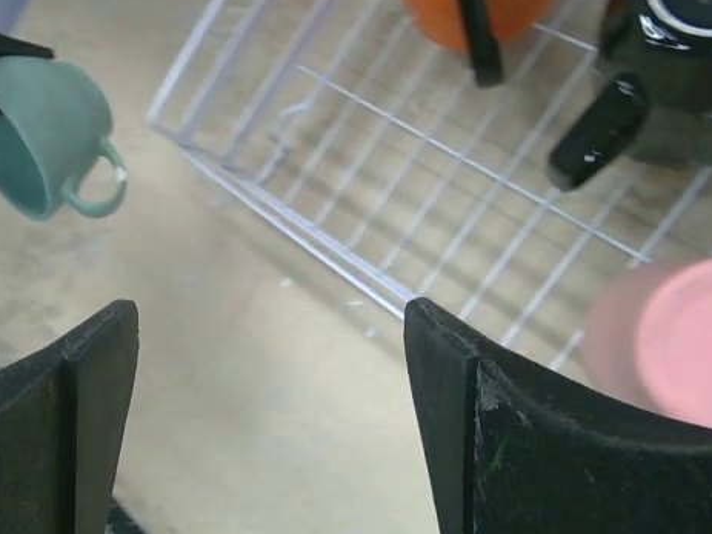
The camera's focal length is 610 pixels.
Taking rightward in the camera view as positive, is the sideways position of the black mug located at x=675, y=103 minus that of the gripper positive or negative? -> positive
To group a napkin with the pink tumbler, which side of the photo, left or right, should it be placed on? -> right
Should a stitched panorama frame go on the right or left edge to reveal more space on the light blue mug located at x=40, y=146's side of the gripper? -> left
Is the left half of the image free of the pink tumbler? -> yes
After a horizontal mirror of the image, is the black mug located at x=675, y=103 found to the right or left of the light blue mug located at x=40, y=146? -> left
